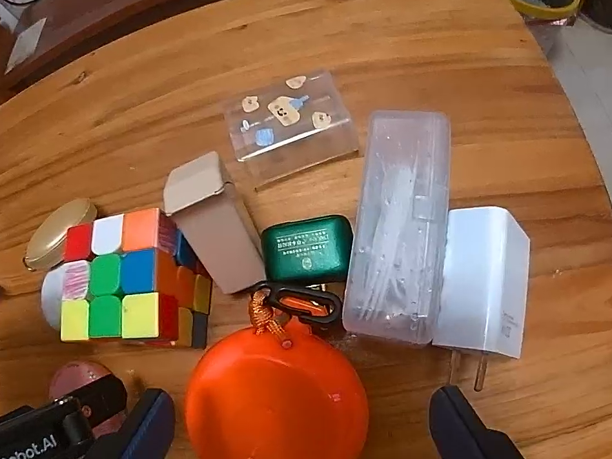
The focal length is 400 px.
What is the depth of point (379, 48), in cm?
20.9
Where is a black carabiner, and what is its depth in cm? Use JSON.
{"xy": [301, 305], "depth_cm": 14.9}
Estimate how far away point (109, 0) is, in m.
0.703
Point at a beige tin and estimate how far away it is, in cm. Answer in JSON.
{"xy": [211, 221], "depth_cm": 15.4}
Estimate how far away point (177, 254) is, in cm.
16.1
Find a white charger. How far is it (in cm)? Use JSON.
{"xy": [485, 276], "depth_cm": 13.2}
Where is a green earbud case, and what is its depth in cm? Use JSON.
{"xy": [308, 247], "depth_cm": 15.3}
